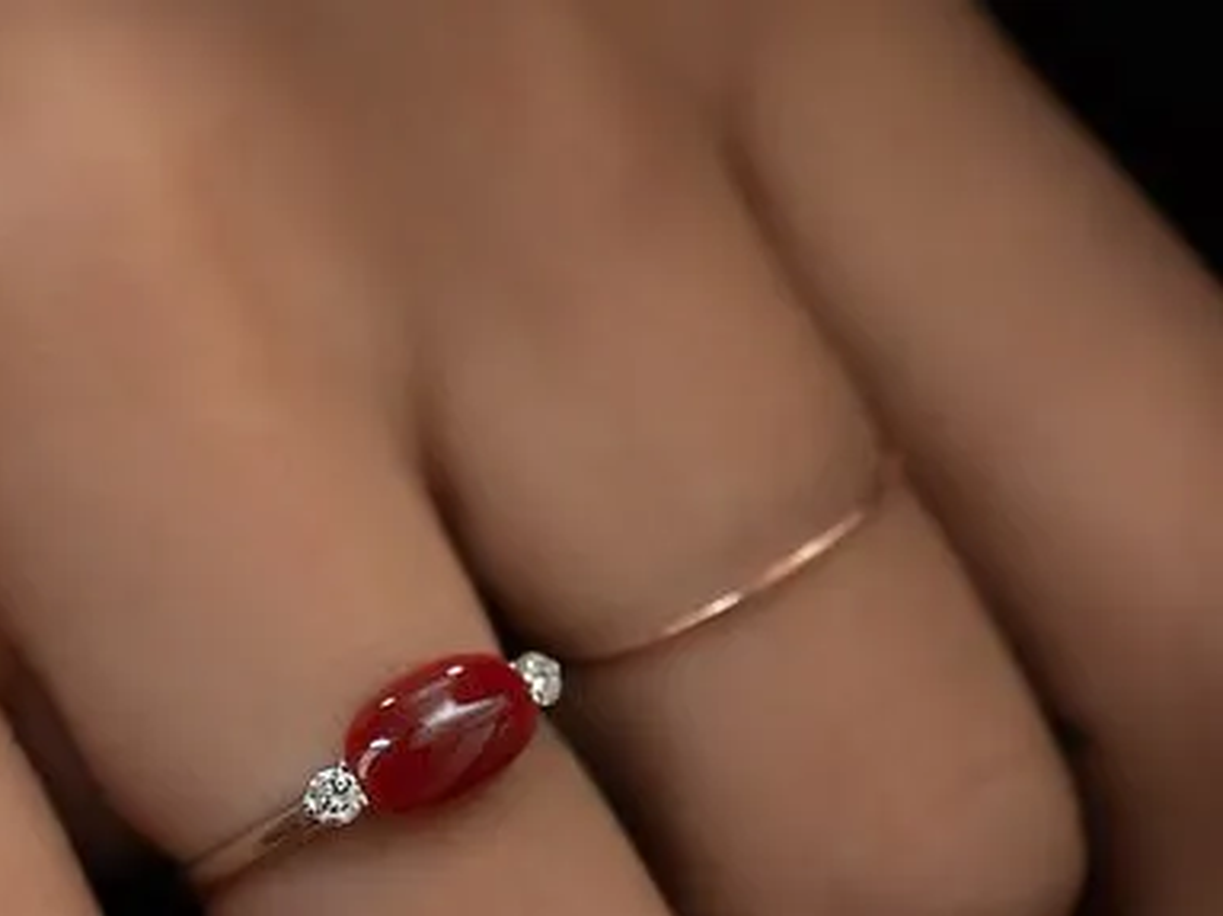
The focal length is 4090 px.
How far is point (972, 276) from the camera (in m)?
0.179
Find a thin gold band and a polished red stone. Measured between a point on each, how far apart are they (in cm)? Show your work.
Thin gold band: at (764, 576), depth ≈ 17.3 cm
Polished red stone: at (442, 732), depth ≈ 16.3 cm
Offset across the image ≈ 1.5 cm
Depth offset = 17.3 − 16.3 = 1.0 cm
Total distance = √(offset across the image² + depth offset²) = √(1.5² + 1.0²) = 1.8 cm
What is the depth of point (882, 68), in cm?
18.1
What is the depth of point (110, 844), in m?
0.176
